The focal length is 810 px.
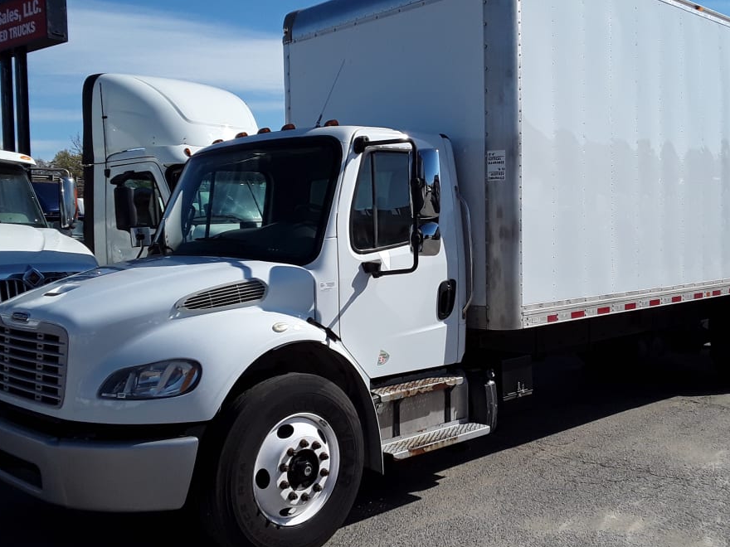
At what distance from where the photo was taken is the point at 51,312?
427 centimetres

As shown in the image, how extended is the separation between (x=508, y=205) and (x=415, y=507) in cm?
207

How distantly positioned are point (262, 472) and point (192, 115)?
7.09 meters

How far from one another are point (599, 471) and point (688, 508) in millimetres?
896

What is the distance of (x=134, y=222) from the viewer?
18.4 ft

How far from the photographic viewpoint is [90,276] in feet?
16.1

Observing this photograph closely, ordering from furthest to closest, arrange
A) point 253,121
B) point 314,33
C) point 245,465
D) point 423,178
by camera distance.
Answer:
point 253,121, point 314,33, point 423,178, point 245,465

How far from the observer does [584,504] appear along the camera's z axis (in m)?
5.25

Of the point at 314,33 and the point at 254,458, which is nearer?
the point at 254,458

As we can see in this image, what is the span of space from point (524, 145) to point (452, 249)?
0.85 meters

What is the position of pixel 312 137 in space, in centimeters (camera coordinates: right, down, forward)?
(-33, -85, 509)

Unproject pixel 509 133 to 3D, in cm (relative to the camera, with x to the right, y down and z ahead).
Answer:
(96, -93, 536)

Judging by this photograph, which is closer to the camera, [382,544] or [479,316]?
[382,544]

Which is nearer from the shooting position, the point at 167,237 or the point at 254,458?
the point at 254,458

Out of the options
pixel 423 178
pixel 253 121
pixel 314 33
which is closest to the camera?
pixel 423 178

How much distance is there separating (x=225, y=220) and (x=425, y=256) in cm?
131

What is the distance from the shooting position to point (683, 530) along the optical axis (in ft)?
15.7

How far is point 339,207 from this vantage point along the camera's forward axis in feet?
15.8

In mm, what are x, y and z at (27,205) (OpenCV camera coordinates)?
(-3256, -656, 7968)

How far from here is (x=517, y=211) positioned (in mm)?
5390

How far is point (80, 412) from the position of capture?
4029 millimetres

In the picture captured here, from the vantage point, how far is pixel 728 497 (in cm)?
530

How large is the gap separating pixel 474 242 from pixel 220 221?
67.0 inches
